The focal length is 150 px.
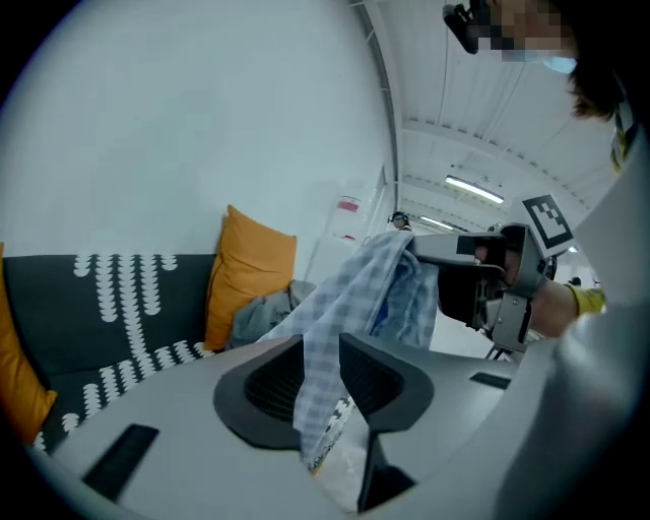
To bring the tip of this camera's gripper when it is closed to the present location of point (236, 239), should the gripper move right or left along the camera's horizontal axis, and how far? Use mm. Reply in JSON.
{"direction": "left", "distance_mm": 298}

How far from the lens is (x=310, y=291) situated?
0.654 meters

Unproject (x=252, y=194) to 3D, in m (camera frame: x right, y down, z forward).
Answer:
(-0.280, -0.271, 0.568)

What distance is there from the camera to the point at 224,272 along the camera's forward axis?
46.5 centimetres

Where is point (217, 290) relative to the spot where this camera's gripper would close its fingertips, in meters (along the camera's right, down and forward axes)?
(-0.349, 0.047, 0.337)

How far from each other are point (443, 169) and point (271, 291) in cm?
368.1

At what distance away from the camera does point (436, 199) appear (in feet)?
11.720

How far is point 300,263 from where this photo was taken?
107.7cm

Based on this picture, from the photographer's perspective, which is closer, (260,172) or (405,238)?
(405,238)

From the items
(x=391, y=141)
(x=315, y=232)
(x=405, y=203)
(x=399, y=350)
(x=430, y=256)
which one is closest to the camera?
(x=399, y=350)

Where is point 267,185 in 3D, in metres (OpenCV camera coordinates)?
(-0.234, -0.331, 0.613)

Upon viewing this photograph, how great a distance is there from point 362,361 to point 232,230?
1.788 ft

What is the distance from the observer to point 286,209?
0.776m

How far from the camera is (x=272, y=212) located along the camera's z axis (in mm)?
702

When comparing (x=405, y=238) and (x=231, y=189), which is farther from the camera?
(x=231, y=189)

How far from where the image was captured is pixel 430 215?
4406mm

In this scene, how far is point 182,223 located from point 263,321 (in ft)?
1.349

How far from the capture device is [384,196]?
3580mm

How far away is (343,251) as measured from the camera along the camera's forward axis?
3.524 feet

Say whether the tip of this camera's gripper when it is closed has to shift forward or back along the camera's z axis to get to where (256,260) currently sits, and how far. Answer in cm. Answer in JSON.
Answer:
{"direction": "forward", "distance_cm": 42.1}

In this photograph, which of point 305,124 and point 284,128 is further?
point 305,124

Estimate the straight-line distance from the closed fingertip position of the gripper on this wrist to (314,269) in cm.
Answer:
106.6

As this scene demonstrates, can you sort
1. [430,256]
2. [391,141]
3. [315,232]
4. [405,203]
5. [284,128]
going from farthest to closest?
[405,203] → [391,141] → [315,232] → [284,128] → [430,256]

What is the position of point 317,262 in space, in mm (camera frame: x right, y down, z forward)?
(-28, 15, 1161)

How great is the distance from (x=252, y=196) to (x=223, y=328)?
0.510m

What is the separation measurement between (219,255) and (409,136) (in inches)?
122.09

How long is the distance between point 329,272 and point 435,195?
4.202 meters
